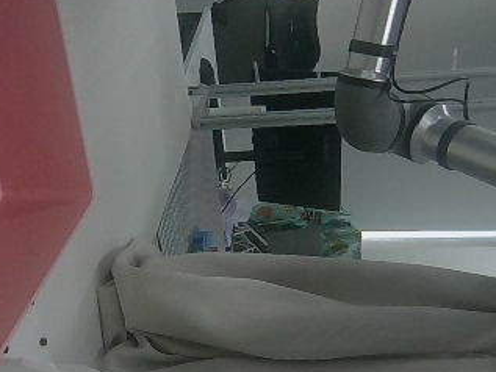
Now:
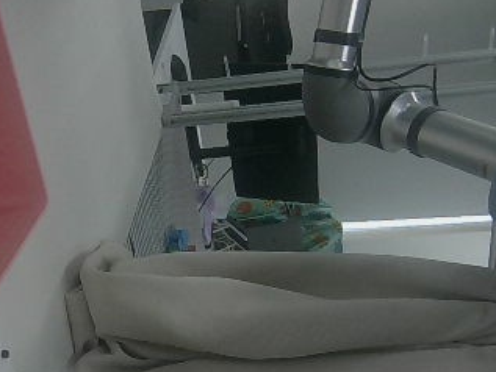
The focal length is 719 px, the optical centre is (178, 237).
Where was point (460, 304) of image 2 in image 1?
[484, 315]
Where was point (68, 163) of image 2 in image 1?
[104, 161]
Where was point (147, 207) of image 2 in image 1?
[174, 207]
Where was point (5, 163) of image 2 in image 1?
[56, 158]
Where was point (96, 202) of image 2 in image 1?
[128, 200]
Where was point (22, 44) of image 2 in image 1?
[68, 44]
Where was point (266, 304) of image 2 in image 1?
[293, 306]
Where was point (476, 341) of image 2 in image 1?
out of view
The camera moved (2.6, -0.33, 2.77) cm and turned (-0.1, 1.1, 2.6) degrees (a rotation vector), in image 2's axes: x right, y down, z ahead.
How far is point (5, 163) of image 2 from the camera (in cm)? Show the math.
Match in image 1: (56, 158)
Lens distortion: small
With the camera's turn undone = (56, 158) rotated by (0.1, -1.1, -2.6) degrees = (38, 162)
Disparity in x = 38 − 5 = 33 px
Pixels from centre = 38 − 178 = -140 px
Depth = (focal length × move right − pixels from centre × move ahead) / disparity = (719 × 2.6 − (-140) × 2.77) / 33 = (1869.4 − (-387.8)) / 33 = 2257.2 / 33 = 68.4 cm
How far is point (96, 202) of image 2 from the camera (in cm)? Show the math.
Match in image 1: (128, 200)
Lens distortion: small
With the camera's turn undone = (128, 200) rotated by (0.1, -1.1, -2.6) degrees = (112, 201)
Disparity in x = 112 − 96 = 16 px
Pixels from centre = 112 − 178 = -66 px
Depth = (focal length × move right − pixels from centre × move ahead) / disparity = (719 × 2.6 − (-66) × 2.77) / 16 = (1869.4 − (-182.82)) / 16 = 2052.22 / 16 = 128.3 cm
